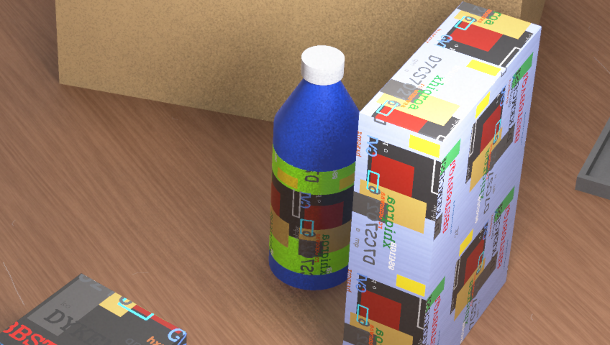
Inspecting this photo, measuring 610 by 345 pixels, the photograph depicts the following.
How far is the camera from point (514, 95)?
4.129 ft

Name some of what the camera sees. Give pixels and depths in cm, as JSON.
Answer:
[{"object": "bottle", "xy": [313, 176], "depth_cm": 132.1}]

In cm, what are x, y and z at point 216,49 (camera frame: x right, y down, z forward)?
(-7.3, -10.0, 152.2)

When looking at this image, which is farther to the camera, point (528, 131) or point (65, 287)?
point (528, 131)

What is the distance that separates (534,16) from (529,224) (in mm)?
226

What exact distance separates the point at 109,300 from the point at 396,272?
0.657 ft

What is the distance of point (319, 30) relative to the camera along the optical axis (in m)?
1.486

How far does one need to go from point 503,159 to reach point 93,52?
1.389 ft

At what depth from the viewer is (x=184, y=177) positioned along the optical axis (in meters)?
1.487

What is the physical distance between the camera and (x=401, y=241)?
47.90 inches

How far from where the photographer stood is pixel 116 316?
49.73 inches

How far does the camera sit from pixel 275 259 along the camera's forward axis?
4.551 feet

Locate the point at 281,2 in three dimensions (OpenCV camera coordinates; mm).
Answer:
(-19, -135, 1479)

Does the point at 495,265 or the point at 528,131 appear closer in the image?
the point at 495,265

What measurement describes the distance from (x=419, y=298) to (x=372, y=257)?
0.041 metres

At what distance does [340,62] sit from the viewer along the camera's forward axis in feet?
4.243

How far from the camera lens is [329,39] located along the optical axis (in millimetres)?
1489

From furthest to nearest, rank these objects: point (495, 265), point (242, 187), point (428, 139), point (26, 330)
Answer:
point (242, 187) → point (495, 265) → point (26, 330) → point (428, 139)
